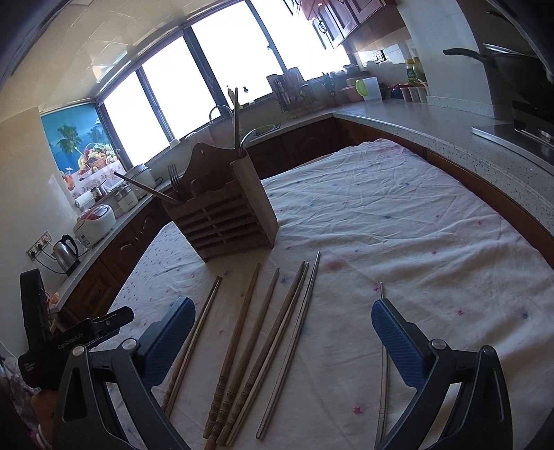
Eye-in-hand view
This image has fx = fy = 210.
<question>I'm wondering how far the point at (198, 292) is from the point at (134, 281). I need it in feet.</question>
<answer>1 ft</answer>
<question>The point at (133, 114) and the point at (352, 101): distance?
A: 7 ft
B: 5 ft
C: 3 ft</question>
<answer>A</answer>
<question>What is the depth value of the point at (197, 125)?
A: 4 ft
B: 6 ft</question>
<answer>B</answer>
